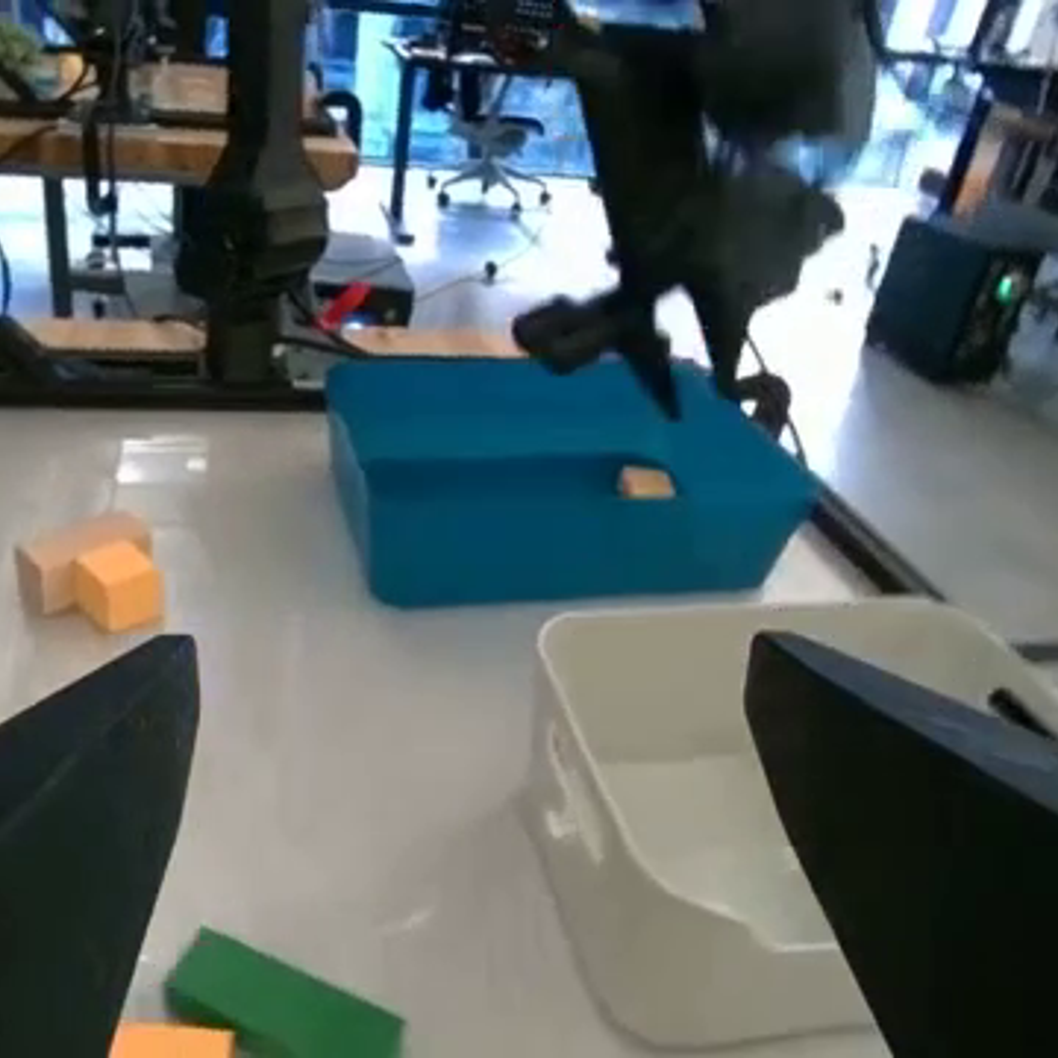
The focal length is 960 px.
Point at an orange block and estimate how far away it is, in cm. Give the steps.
Location: (113, 571)
Endpoints: (78, 596), (161, 576)
Size in pixels = sqrt((161 - 78)**2 + (596 - 576)**2) = 85 px
Physical size ~ 4.1 cm
Distance = focal length * physical size / size in pixels = 960 * 4.1 / 85 = 46.3 cm
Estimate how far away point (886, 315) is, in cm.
328.4
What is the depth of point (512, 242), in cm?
366.4
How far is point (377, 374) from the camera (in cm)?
61.3
